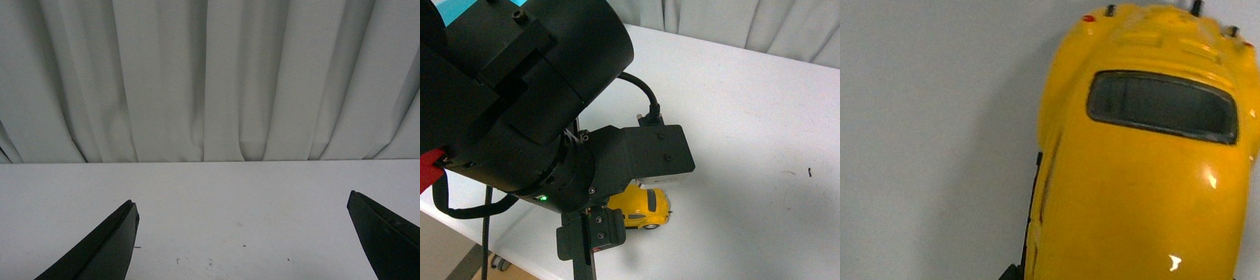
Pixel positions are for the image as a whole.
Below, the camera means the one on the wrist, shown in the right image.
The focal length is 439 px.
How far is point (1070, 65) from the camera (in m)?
0.079
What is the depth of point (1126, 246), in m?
0.070
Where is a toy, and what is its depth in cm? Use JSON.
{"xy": [1143, 234], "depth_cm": 7.0}
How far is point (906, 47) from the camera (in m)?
0.109
